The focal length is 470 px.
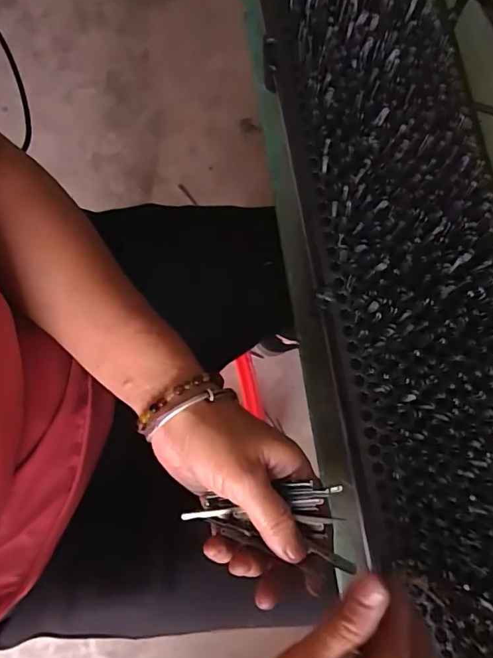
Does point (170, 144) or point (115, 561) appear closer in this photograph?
point (115, 561)

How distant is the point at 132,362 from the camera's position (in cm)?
28.9

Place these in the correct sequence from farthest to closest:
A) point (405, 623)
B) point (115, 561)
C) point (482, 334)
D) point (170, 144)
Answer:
point (170, 144) → point (115, 561) → point (482, 334) → point (405, 623)

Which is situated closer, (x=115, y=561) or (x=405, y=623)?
(x=405, y=623)

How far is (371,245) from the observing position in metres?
0.314

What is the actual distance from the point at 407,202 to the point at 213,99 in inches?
36.89

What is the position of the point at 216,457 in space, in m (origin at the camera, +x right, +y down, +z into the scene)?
(-0.013, 0.070, 0.258)

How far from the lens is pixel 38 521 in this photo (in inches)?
13.35

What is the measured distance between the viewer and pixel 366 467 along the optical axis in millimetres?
305

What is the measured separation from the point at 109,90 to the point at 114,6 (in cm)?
26.7

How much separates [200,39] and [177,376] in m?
1.191

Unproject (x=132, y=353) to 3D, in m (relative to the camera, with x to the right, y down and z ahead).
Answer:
(-0.064, 0.015, 0.289)

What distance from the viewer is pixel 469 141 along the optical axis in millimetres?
326

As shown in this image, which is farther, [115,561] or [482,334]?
[115,561]

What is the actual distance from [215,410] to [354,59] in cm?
27.4

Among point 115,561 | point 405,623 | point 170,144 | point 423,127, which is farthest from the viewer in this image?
point 170,144

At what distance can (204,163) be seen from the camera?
1.102 metres

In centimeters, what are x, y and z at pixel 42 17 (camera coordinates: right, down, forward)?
(-50.9, -80.9, 128.5)

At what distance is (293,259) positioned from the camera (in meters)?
0.391

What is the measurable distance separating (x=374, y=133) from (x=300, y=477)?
243 millimetres

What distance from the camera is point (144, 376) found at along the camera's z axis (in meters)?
0.285

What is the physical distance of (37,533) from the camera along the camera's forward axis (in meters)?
0.341

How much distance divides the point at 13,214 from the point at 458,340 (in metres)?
0.292
